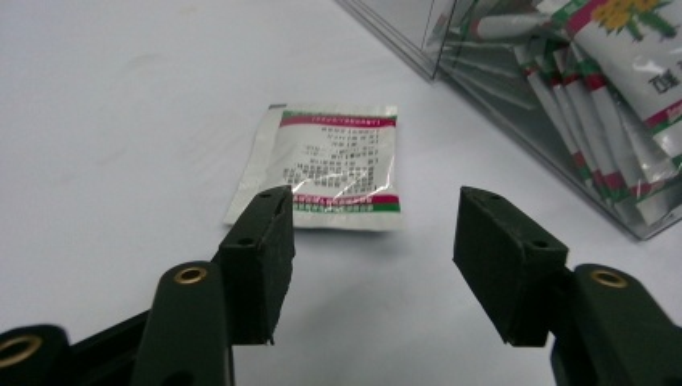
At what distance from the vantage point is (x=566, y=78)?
151 millimetres

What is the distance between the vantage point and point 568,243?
14.9cm

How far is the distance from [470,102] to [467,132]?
1.06 inches

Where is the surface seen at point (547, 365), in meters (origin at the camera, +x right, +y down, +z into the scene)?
(0.070, 0.058, 0.117)

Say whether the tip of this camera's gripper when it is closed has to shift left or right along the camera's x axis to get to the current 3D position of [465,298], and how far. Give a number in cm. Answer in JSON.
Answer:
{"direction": "right", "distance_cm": 3.7}

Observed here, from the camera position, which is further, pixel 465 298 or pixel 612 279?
pixel 465 298

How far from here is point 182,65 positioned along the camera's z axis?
0.210 m

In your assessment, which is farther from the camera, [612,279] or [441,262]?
[441,262]

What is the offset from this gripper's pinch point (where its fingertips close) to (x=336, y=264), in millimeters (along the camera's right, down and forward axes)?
(-11, 20, 21)

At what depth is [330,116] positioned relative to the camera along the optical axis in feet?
0.591

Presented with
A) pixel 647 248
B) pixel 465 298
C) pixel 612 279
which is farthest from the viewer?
pixel 647 248

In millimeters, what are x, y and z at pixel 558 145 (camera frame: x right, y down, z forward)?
(105, -23, 167)

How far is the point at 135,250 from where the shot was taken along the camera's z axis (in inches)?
5.22

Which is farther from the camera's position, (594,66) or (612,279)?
(594,66)

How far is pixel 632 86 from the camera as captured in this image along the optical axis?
13.0 cm

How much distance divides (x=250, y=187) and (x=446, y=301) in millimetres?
94

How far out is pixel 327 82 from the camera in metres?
0.209

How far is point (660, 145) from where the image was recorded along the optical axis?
5.10 inches

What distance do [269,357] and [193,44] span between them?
0.201 metres

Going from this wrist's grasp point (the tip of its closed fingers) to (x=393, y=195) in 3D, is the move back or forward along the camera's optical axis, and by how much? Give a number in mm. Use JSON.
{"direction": "forward", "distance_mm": 32}

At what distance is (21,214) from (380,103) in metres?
0.173

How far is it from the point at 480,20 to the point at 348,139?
0.319 feet

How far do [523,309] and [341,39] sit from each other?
0.222 meters

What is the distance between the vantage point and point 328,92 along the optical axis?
0.203 m

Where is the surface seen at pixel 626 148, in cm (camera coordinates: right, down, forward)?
(11.5, -1.8, 14.0)

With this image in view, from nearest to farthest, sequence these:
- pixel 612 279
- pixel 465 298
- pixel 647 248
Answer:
pixel 612 279 → pixel 465 298 → pixel 647 248

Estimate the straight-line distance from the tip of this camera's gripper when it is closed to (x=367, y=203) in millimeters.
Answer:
30
